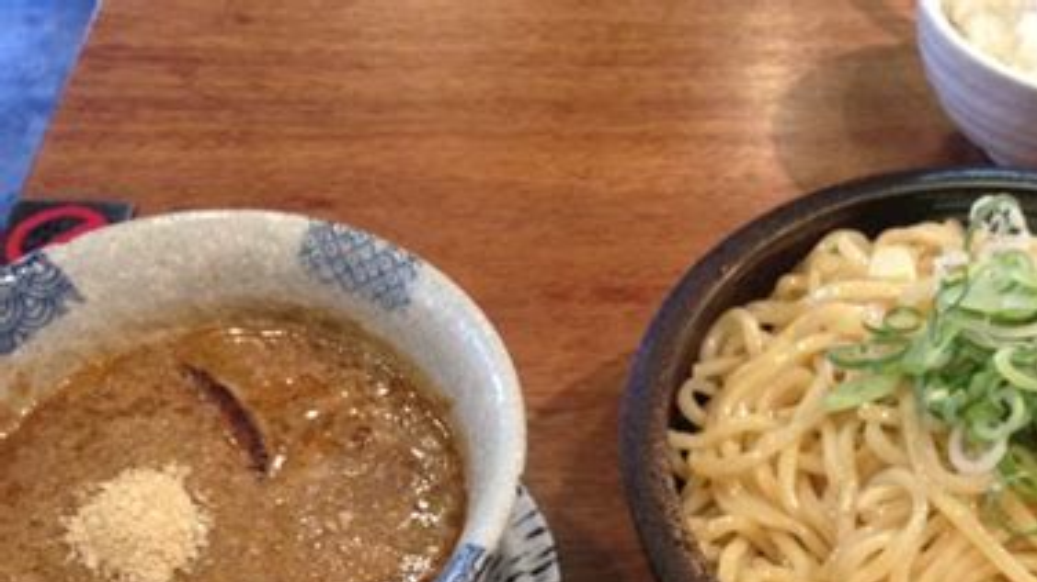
From the camera's viewpoint, the farther of the spot at pixel (1030,506) and the spot at pixel (588,321) is the spot at pixel (588,321).
The white powder on broth seen at (139,530) lies at a distance from the spot at pixel (588,321) of about 21.3cm.
From the viewpoint of this photo, the white powder on broth seen at (139,530) is 49.8cm away.
The spot at pixel (497,282) appears at a camera distance of 67.9cm.
